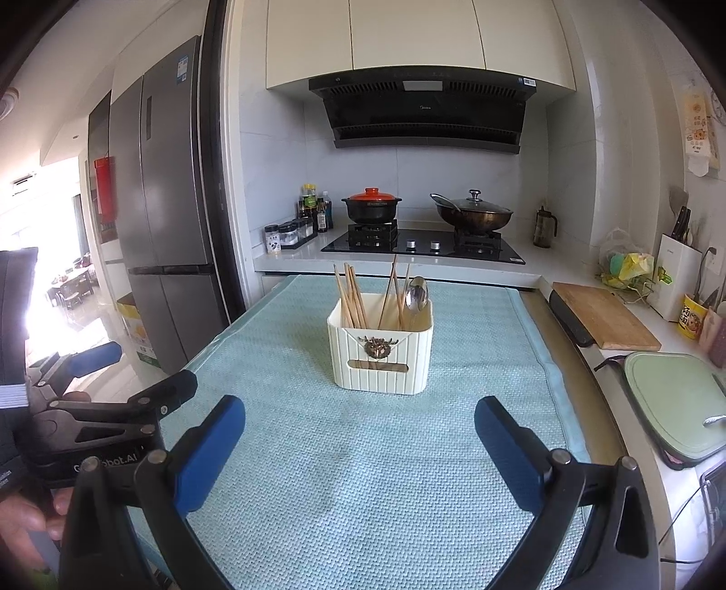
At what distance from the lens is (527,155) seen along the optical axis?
40.31 inches

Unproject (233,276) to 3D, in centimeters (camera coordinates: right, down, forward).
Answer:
(-48.4, -14.4, 99.1)

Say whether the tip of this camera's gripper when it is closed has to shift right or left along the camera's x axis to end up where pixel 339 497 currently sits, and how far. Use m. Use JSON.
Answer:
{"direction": "left", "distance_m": 0.025}

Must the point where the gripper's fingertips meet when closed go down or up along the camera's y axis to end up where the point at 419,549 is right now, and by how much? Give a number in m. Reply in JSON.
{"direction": "down", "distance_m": 0.224}

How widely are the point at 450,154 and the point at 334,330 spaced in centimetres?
118.5

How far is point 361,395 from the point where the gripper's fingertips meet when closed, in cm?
34.2

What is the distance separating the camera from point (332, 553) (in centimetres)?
22.2

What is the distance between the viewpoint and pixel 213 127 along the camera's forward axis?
28.21 inches

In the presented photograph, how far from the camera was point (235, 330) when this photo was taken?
2.157ft

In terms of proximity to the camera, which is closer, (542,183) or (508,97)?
(508,97)

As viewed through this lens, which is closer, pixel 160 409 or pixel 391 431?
pixel 160 409

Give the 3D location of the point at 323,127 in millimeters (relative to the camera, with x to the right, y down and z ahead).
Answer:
(-186, -979, 1223)

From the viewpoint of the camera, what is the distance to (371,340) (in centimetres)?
40.8

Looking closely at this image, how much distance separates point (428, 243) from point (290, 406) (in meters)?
0.853

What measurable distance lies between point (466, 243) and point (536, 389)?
0.713m

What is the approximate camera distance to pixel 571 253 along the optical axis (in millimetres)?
876

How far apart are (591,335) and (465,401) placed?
0.330 meters

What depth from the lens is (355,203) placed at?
3.481 feet

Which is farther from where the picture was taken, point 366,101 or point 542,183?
point 542,183

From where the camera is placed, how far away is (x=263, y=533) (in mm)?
238

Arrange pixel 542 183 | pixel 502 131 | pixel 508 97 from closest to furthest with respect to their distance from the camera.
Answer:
1. pixel 508 97
2. pixel 502 131
3. pixel 542 183

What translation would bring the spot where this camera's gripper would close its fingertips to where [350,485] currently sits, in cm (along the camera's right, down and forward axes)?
(-1.1, 18.0, 17.5)

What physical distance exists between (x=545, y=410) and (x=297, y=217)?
1.315 m

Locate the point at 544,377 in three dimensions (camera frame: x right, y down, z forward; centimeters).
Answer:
(35.7, 12.3, 44.2)

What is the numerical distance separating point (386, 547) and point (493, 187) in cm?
143.0

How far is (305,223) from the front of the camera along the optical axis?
1.187 metres

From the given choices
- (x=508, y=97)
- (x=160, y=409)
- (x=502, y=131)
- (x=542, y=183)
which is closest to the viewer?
(x=160, y=409)
